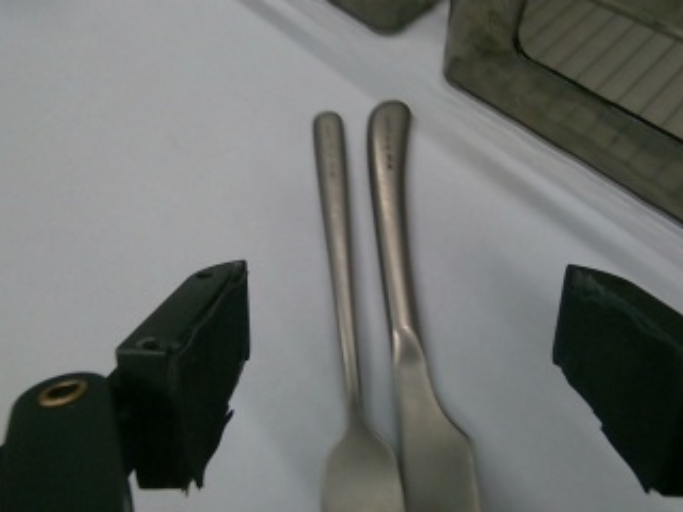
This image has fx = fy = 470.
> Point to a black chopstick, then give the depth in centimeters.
Not in frame.
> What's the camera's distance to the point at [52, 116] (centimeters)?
~22.0 cm.
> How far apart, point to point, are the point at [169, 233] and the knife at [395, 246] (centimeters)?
~8.8 cm.
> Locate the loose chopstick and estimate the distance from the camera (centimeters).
Not in view.
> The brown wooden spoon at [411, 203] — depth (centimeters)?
Not in the image.
